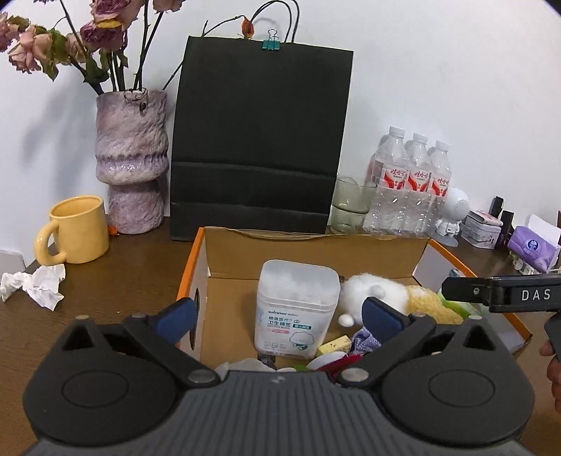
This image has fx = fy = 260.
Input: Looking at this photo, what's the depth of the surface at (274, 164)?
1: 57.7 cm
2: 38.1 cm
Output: 2
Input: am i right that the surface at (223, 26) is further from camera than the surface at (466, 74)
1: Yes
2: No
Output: 2
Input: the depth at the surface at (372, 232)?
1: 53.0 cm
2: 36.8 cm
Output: 1
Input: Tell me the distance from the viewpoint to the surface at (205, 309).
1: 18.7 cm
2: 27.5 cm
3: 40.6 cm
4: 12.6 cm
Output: 2
